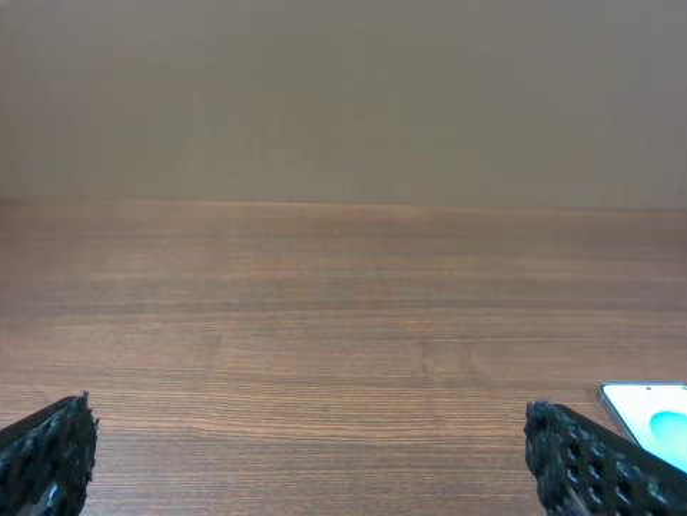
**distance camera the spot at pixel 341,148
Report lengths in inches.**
24 inches

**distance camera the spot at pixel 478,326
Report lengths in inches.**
16 inches

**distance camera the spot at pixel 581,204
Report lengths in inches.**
25 inches

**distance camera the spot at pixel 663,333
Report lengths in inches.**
16 inches

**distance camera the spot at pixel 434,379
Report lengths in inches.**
14 inches

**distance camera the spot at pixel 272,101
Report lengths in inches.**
22 inches

